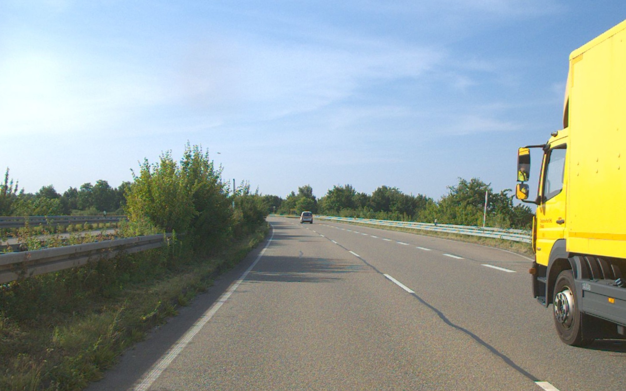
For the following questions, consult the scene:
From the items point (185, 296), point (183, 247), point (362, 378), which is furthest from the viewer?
point (183, 247)

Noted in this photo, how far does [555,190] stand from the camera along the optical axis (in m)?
8.55

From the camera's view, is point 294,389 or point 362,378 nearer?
point 294,389

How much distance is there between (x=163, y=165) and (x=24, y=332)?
10.9 metres

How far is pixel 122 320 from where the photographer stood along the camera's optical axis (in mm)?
8574

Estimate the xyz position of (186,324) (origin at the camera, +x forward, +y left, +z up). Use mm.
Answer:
(9736, 1754, -1704)

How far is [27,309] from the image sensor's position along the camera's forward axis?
27.0 ft

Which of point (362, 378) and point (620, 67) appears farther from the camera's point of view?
point (620, 67)

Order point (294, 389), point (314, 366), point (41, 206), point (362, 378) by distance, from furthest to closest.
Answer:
point (41, 206), point (314, 366), point (362, 378), point (294, 389)

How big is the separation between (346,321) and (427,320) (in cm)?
123

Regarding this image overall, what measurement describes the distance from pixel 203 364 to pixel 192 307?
14.9 ft

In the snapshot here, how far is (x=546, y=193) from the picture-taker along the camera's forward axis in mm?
8511

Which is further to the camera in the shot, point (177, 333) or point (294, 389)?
point (177, 333)

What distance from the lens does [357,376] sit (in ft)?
21.5

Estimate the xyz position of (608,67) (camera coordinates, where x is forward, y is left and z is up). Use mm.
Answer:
(7152, -3014, 1248)

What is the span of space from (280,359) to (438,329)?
2.90 m

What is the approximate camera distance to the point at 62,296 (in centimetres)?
949

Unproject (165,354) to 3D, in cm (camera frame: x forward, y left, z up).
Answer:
(770, 162, -166)

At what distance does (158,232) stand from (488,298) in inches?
311

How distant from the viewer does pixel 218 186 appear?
21.4m

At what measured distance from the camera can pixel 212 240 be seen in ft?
76.0

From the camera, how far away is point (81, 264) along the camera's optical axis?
10233 millimetres

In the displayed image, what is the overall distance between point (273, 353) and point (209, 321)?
8.61ft
